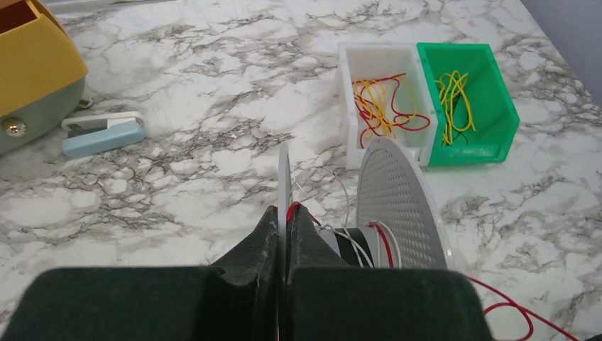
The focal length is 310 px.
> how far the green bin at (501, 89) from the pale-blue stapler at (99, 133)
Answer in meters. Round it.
Roughly 0.57 meters.
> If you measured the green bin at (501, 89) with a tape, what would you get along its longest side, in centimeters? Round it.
Roughly 19 centimeters.
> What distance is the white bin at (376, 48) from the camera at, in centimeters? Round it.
Roughly 45 centimeters.
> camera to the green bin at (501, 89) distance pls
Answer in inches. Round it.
Roughly 17 inches.
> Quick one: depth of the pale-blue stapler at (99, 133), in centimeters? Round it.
Roughly 42 centimeters.
